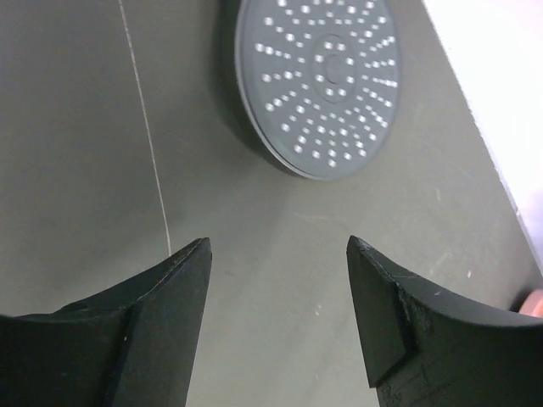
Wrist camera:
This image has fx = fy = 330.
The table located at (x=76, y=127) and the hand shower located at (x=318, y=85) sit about 11.5 centimetres from each other.
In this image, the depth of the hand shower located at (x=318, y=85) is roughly 17.3 centimetres.
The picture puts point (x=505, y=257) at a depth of 44.9 centimetres.
